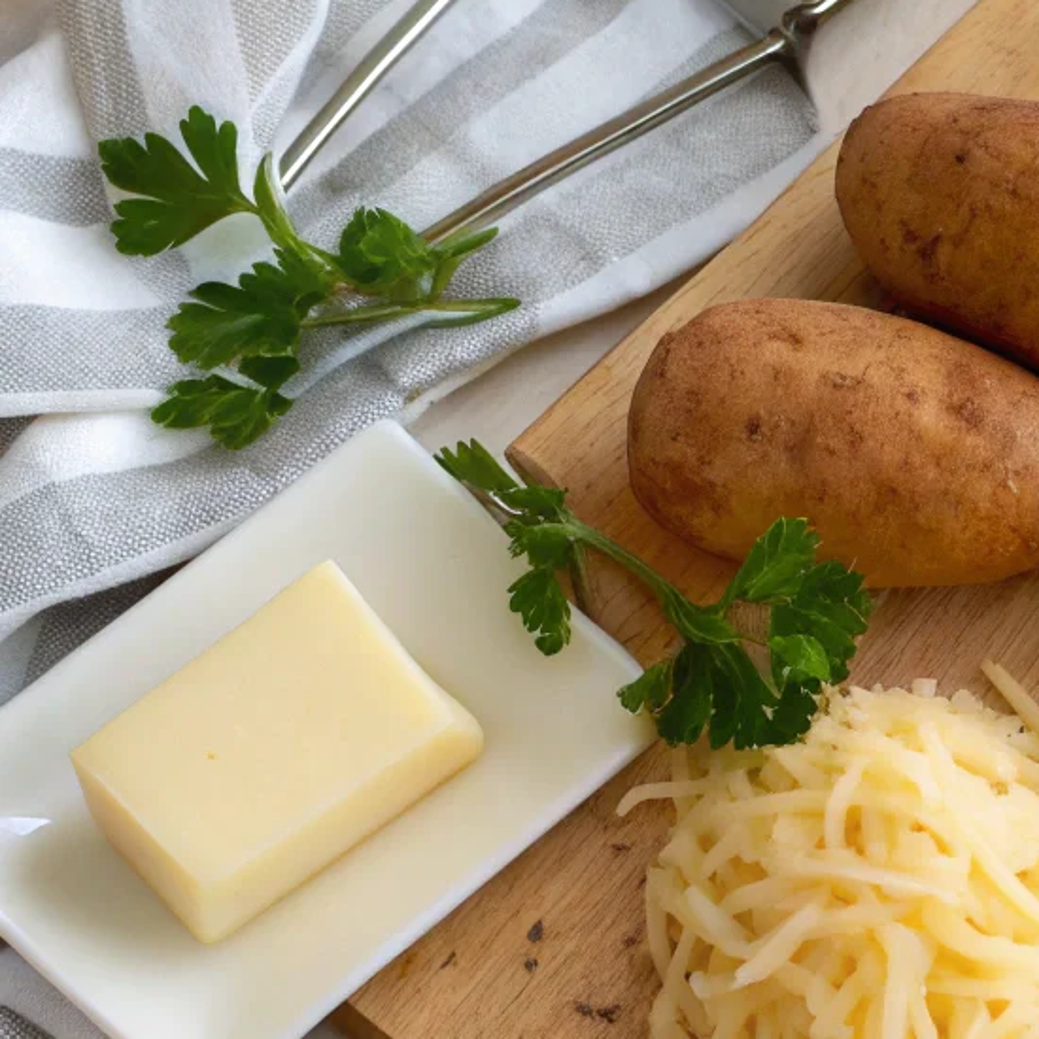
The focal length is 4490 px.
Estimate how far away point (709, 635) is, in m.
0.939
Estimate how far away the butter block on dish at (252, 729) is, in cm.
94.0
